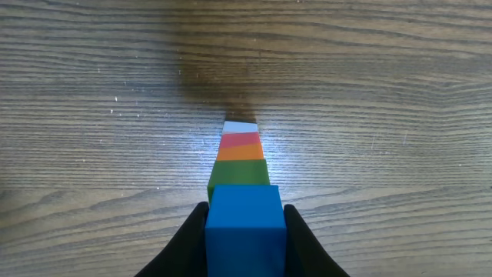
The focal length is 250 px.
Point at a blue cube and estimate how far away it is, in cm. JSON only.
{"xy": [244, 226], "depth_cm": 7.7}
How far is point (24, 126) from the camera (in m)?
0.200
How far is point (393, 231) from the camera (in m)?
0.239
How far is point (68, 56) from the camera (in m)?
0.184
